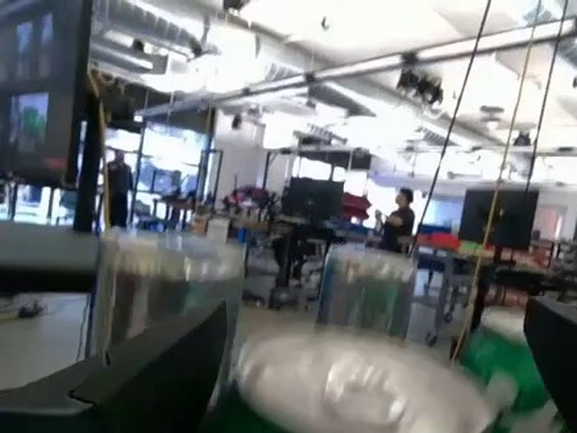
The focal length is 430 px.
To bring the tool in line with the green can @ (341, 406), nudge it left.
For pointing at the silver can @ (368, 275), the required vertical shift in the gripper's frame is down.
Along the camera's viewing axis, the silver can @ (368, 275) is 23 centimetres out.
